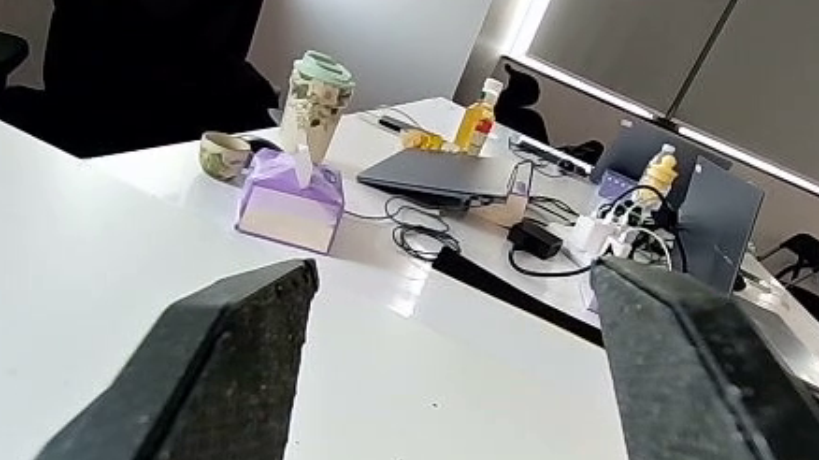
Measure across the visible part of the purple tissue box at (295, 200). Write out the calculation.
Real size ≈ 10.1 cm
Edges: (243, 187), (342, 213)
Size in the image = √((342 − 243)² + (213 − 187)²) = 102 px
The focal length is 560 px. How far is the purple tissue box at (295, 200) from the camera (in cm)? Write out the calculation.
Distance from the camera = focal length × real size ÷ size in the image = 560 × 10.1 ÷ 102 = 55.5 cm
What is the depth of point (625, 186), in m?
1.527
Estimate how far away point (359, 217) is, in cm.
72.7
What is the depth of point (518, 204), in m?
0.936
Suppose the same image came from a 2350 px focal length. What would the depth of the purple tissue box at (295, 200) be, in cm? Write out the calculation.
Distance from the camera = focal length × real size ÷ size in the image = 2350 × 10.1 ÷ 102 = 232.7 cm
